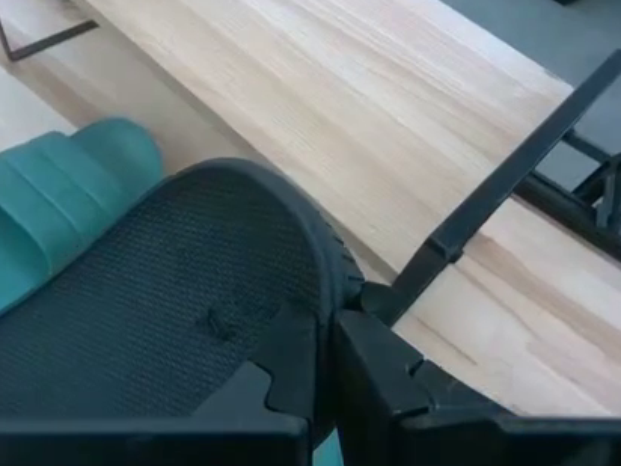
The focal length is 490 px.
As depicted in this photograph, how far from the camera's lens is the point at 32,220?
11.17 inches

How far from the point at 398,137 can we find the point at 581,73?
2.251 m

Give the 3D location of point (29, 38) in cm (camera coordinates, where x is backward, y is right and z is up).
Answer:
(-45.5, -27.4, 19.0)

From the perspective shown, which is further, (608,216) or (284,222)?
(608,216)

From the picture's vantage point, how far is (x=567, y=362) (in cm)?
38.5

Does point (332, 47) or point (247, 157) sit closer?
point (247, 157)

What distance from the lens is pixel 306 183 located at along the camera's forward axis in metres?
0.236

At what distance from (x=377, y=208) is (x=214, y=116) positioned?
0.096 m

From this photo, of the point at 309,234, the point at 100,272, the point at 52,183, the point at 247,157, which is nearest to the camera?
the point at 309,234

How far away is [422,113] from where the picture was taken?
27.9 centimetres

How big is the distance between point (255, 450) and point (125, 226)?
120 mm

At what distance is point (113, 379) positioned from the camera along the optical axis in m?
0.132

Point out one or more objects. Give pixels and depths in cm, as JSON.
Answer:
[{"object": "shelved slide", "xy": [226, 245], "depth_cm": 12.8}]

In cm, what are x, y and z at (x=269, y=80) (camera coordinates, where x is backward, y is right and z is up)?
(-27.0, -2.3, 8.4)

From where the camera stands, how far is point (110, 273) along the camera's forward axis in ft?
0.459

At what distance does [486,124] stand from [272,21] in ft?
0.462

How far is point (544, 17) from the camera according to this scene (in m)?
2.324

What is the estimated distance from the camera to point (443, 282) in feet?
1.317
